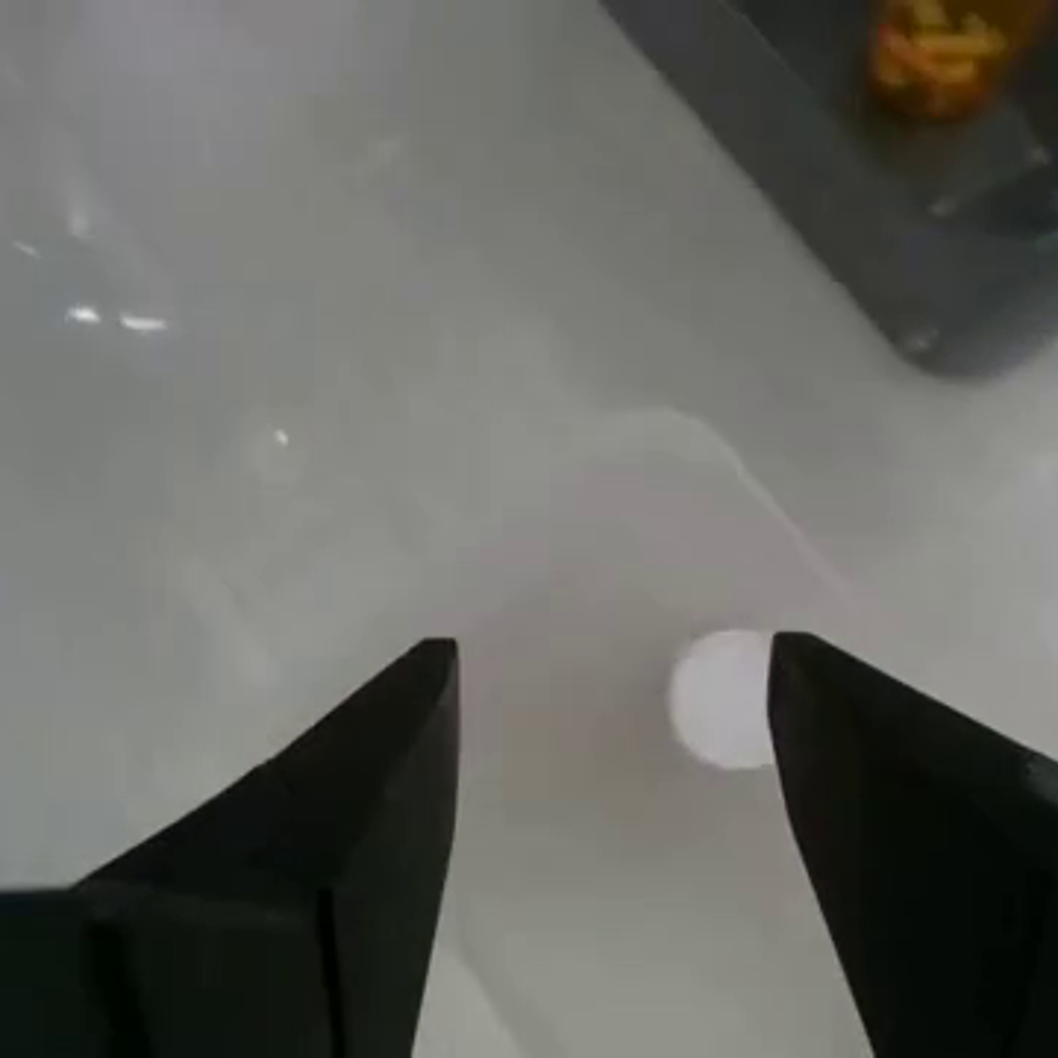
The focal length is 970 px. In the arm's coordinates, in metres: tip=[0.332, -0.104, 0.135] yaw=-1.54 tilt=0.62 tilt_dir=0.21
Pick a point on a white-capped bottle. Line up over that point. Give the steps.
White-capped bottle: at (724, 700)
Where the gripper would land: (656, 732)
Gap right in the picture ~ 0.014 m
Gap up in the picture ~ 0.004 m
Picture right, in the arm's axes = (cos(yaw), sin(yaw)) = (cos(-1.54), sin(-1.54)) = (0.031, -1.000)
Picture up, in the arm's axes = (-sin(yaw), cos(yaw)) = (1.000, 0.031)
Move = gap right * picture right + gap up * picture up = 0.014 * (0.031, -1.000) + 0.004 * (1.000, 0.031) = (0.004, -0.014) m
Target = tip + move = (0.332, -0.104) + (0.004, -0.014) = (0.336, -0.118) m
Length of the move = sqrt(0.004**2 + (-0.014)**2) = 0.015 m
Already lined up (within 0.02 m)? 0.015 < 0.02, so yes
